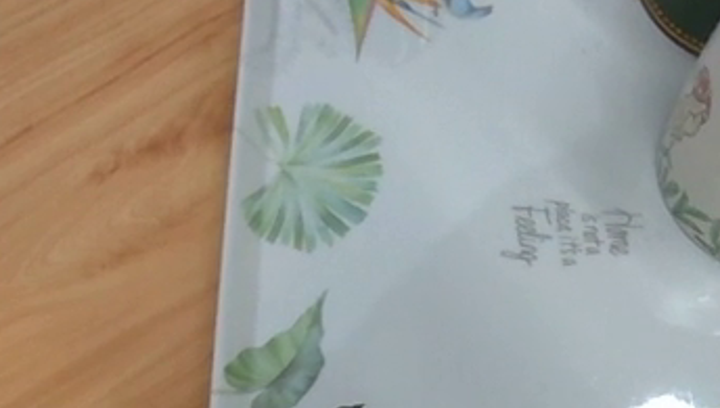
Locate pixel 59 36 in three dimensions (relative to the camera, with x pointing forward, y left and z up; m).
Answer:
(0.465, 0.135, 0.075)

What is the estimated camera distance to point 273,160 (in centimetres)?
42.5

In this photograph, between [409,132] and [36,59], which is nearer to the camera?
[409,132]

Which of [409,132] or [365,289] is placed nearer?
[365,289]

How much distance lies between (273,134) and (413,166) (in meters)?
0.065

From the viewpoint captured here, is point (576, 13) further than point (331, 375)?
Yes

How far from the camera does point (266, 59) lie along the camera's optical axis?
44.1cm

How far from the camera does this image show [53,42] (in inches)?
18.25

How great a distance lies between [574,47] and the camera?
0.436 metres

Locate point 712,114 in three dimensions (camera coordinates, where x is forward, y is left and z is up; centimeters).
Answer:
(33.4, -13.4, 3.5)

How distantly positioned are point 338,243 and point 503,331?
0.082 meters

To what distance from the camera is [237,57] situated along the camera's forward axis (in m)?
0.455

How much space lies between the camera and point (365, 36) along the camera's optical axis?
1.467 feet

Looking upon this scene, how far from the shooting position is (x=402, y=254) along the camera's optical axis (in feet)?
1.310

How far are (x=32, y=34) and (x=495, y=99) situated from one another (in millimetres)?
216

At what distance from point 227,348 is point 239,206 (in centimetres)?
6.3

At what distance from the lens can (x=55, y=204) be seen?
0.430 meters

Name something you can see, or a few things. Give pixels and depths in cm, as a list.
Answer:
- leaf-print tray (471,296): 38.9 cm
